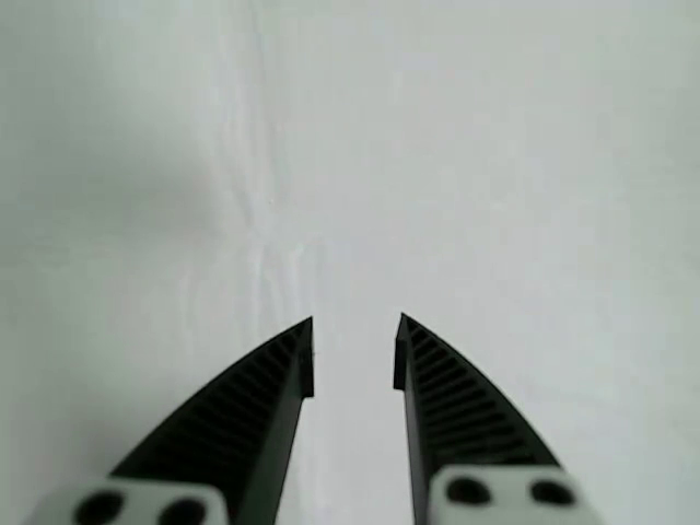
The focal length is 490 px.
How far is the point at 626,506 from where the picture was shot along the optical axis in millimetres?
243

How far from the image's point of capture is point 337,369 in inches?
9.74

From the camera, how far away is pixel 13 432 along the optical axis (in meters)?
0.266

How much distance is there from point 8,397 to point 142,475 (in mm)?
240

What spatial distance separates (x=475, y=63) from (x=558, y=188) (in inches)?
2.68

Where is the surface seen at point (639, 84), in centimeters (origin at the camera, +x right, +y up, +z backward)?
(12.9, 7.9, -21.9)

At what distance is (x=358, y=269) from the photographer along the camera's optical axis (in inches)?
9.41

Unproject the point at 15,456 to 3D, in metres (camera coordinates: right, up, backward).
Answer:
(-0.181, -0.105, -0.268)

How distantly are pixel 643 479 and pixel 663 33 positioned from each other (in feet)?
0.683

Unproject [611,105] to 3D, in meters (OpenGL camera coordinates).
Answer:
(0.117, 0.070, -0.221)

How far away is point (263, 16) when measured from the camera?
0.749 ft

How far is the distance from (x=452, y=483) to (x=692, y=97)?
22.7 centimetres

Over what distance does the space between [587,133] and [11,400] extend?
0.319m

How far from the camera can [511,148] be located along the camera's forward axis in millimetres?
226

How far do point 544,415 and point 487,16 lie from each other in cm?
18.8

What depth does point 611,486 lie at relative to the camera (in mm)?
242

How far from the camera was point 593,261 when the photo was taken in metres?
0.231

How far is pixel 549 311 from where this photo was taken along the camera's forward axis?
23.5cm
